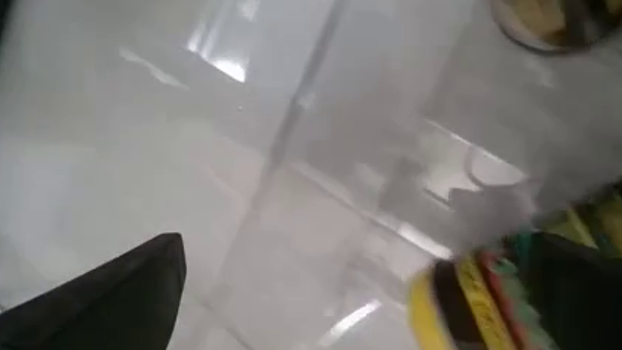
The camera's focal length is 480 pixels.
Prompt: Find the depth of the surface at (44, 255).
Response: Roughly 37.5 cm from the viewpoint.

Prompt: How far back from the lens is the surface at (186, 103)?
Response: The surface at (186, 103) sits about 29.3 cm away.

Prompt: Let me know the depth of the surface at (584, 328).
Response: Approximately 8.6 cm.

